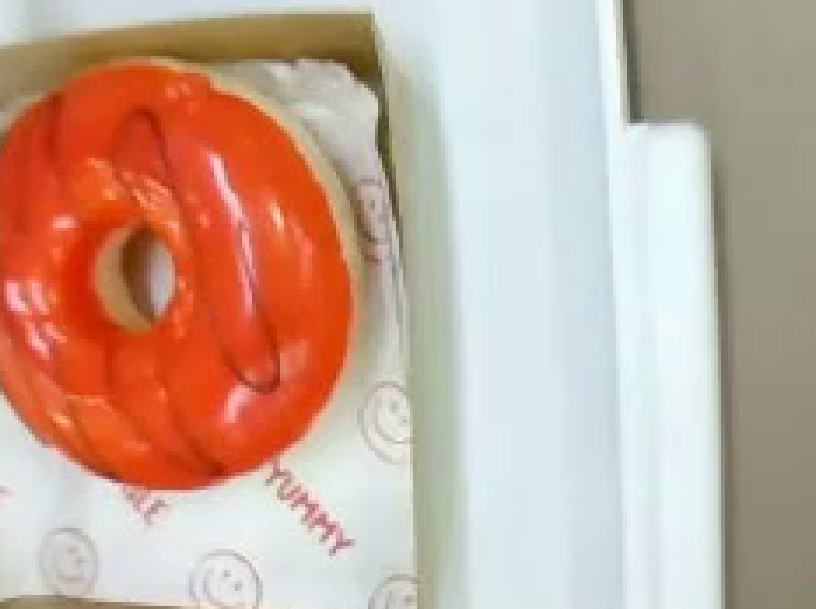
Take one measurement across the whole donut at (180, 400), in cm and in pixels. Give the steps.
True size: about 8.8 cm
Edges: (162, 61), (162, 488)
Size in the image = 488 - 61 = 427 px
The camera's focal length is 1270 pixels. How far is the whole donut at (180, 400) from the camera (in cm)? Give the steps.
Depth = focal length * true size / size in the image = 1270 * 8.8 / 427 = 26.2 cm
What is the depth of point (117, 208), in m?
0.256
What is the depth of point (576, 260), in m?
0.254
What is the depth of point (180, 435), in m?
0.256
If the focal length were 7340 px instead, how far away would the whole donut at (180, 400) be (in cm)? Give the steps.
Depth = focal length * true size / size in the image = 7340 * 8.8 / 427 = 151.3 cm
